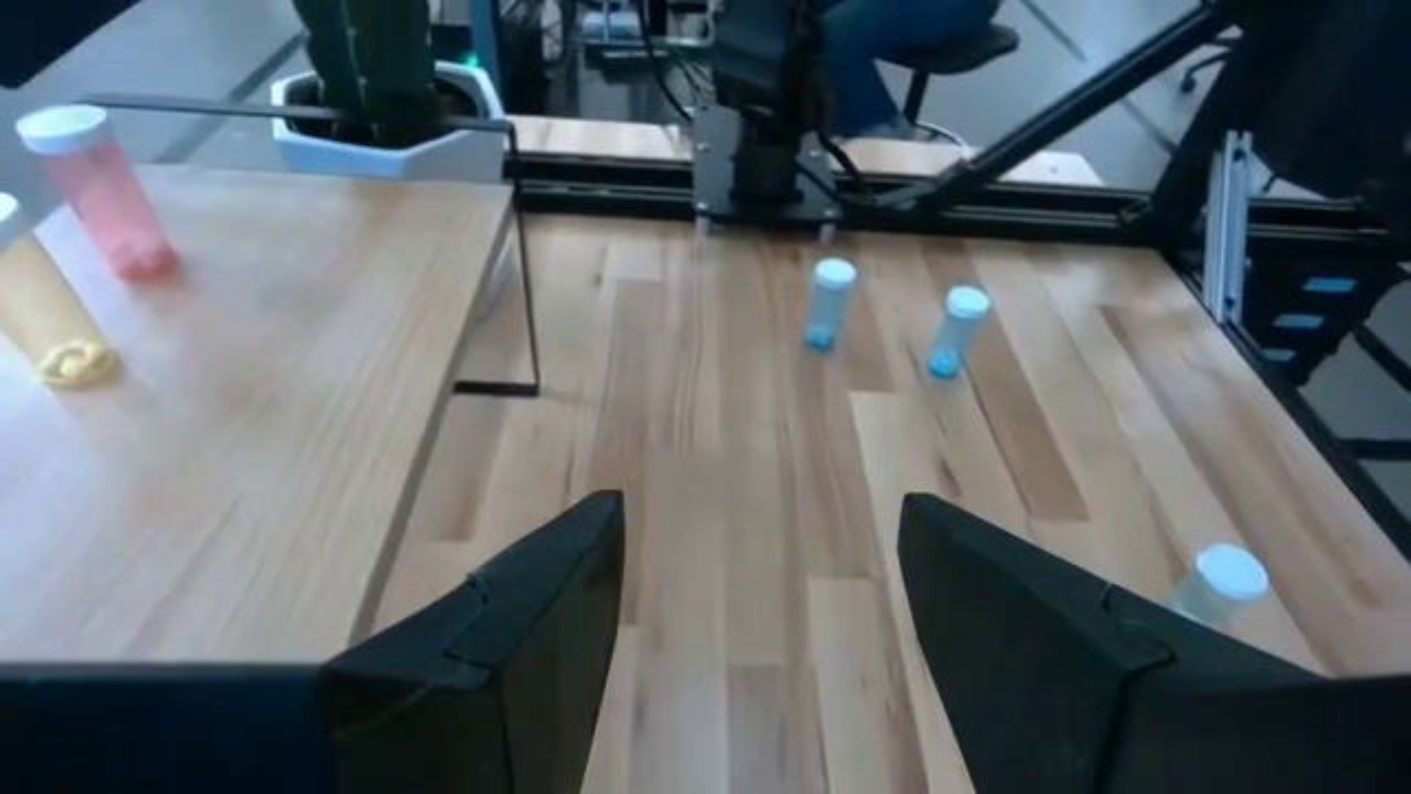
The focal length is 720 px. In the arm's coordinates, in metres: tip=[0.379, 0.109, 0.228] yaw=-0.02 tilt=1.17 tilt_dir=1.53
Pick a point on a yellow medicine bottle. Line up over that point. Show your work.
Yellow medicine bottle: at (47, 320)
Going straight down, the gripper lands: below the picture
Gap right in the picture ≈ -0.228 m
Gap up in the picture ≈ 0.122 m
Picture right, in the arm's axes = (cos(yaw), sin(yaw)) = (cos(-0.02), sin(-0.02)) = (1.000, -0.020)
Picture up, in the arm's axes = (-sin(yaw), cos(yaw)) = (0.020, 1.000)
Move = gap right × picture right + gap up × picture up = -0.228 × (1.000, -0.020) + 0.122 × (0.020, 1.000) = (-0.226, 0.127) m
New position = tip + move = (0.379, 0.109) + (-0.226, 0.127) = (0.153, 0.236) m
Length of the move = √((-0.226)² + 0.127²) = 0.259 m
Lined up before the move (within 0.02 m)? 0.259 ≥ 0.02, so no
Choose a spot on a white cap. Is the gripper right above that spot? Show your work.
White cap: at (60, 129)
Going straight down, the gripper lands: below the picture
Gap right in the picture ≈ -0.242 m
Gap up in the picture ≈ 0.184 m
Picture right, in the arm's axes = (cos(yaw), sin(yaw)) = (cos(-0.02), sin(-0.02)) = (1.000, -0.020)
Picture up, in the arm's axes = (-sin(yaw), cos(yaw)) = (0.020, 1.000)
Move = gap right × picture right + gap up × picture up = -0.242 × (1.000, -0.020) + 0.184 × (0.020, 1.000) = (-0.238, 0.189) m
New position = tip + move = (0.379, 0.109) + (-0.238, 0.189) = (0.141, 0.298) m
Length of the move = √((-0.238)² + 0.189²) = 0.304 m
Lined up (within 0.02 m)? 0.304 ≥ 0.02, so no
